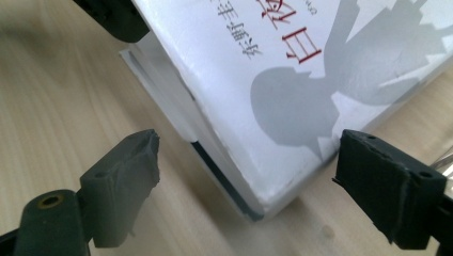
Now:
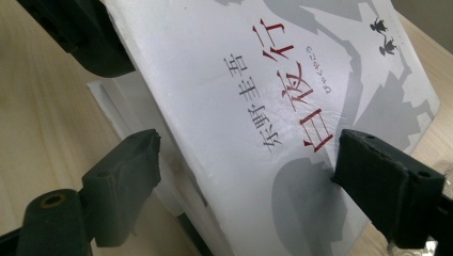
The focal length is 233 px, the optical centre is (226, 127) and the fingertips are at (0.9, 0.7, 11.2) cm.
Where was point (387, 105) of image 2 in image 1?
[394, 24]
